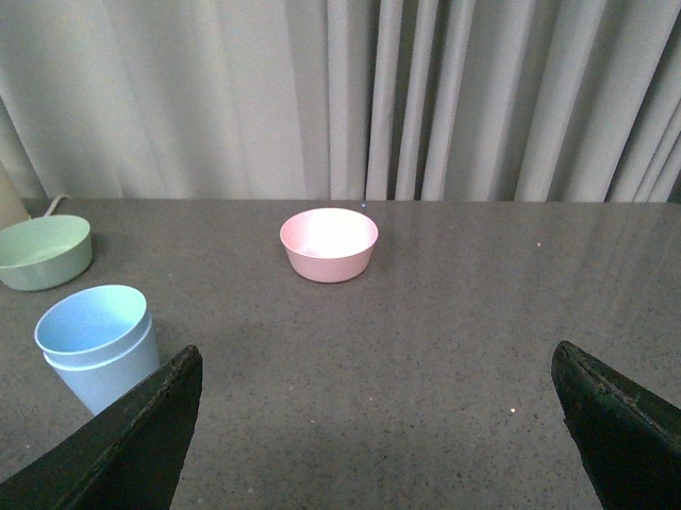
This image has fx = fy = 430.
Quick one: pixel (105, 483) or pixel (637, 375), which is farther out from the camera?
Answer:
That would be pixel (637, 375).
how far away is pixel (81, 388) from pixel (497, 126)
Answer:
approx 0.606 m
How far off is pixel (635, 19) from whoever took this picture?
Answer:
The depth is 0.534 m.
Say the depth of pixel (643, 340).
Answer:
The camera is 0.423 m from pixel (643, 340).
